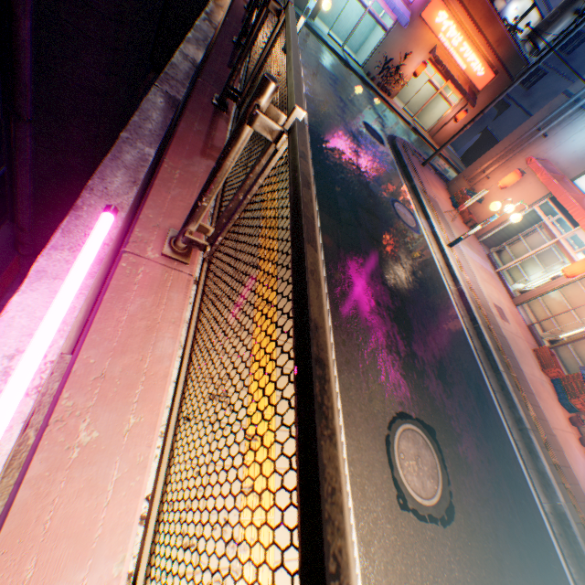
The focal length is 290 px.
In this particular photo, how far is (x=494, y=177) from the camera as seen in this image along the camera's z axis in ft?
47.3

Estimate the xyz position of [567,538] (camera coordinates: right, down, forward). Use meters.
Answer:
(5.30, 4.75, 5.64)

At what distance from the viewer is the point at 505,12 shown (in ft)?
59.7

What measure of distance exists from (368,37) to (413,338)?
24.7 meters

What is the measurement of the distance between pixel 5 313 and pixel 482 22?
2703 centimetres

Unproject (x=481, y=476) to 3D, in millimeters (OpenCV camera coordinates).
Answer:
(3287, 3207, 5094)

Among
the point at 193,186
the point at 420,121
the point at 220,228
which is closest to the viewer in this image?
the point at 220,228

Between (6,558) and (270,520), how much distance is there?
2.01m

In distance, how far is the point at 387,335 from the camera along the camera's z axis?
557cm

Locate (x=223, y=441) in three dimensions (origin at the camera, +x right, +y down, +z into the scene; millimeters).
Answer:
(-628, 1359, 2660)

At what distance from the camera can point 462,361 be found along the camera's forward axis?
698cm

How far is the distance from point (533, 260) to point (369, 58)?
1669 centimetres

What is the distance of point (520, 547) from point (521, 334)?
7.75m

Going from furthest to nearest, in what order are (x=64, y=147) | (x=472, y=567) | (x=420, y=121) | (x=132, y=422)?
(x=420, y=121) → (x=64, y=147) → (x=472, y=567) → (x=132, y=422)

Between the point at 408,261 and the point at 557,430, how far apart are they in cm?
593

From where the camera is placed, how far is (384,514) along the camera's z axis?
354 centimetres

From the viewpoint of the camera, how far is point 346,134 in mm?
10820

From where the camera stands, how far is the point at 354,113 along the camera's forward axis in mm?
13219

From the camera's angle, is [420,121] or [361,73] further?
[420,121]

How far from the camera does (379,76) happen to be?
67.2ft

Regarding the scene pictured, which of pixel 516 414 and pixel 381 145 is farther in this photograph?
pixel 381 145

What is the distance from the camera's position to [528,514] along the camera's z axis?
538cm

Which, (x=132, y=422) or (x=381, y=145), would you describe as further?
(x=381, y=145)
